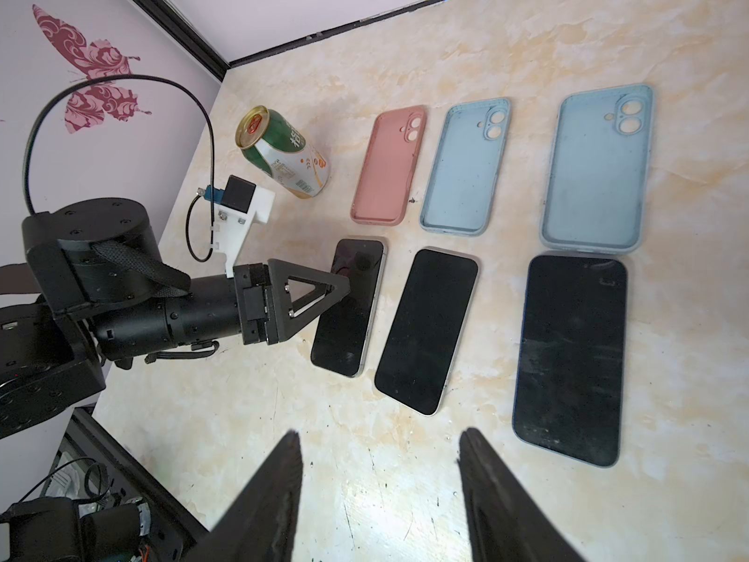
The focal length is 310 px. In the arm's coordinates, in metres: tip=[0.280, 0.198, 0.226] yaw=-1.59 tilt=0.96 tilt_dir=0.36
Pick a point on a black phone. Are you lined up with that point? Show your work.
Black phone: at (568, 393)
Going straight down, the gripper lands at: (499, 428)
Error right in the picture ≈ 0.057 m
Error up in the picture ≈ 0.025 m
Picture right, in the arm's axes = (cos(yaw), sin(yaw)) = (cos(-1.59), sin(-1.59)) = (-0.019, -1.000)
Picture up, in the arm's axes = (-sin(yaw), cos(yaw)) = (1.000, -0.019)
Move = error right × picture right + error up × picture up = 0.057 × (-0.019, -1.000) + 0.025 × (1.000, -0.019) = (0.024, -0.057) m
Target = tip + move = (0.280, 0.198) + (0.024, -0.057) = (0.304, 0.141) m
Length of the move = √(0.024² + (-0.057)²) = 0.062 m
Lined up (within 0.02 m)? 0.062 ≥ 0.02, so no
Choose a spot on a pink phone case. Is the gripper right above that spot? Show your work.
Pink phone case: at (390, 158)
Going straight down, the gripper lands at: (499, 428)
Error right in the picture ≈ -0.093 m
Error up in the picture ≈ 0.294 m
Picture right, in the arm's axes = (cos(yaw), sin(yaw)) = (cos(-1.59), sin(-1.59)) = (-0.019, -1.000)
Picture up, in the arm's axes = (-sin(yaw), cos(yaw)) = (1.000, -0.019)
Move = error right × picture right + error up × picture up = -0.093 × (-0.019, -1.000) + 0.294 × (1.000, -0.019) = (0.296, 0.087) m
Target = tip + move = (0.280, 0.198) + (0.296, 0.087) = (0.576, 0.285) m
Length of the move = √(0.296² + 0.087²) = 0.309 m
Lined up (within 0.02 m)? 0.309 ≥ 0.02, so no
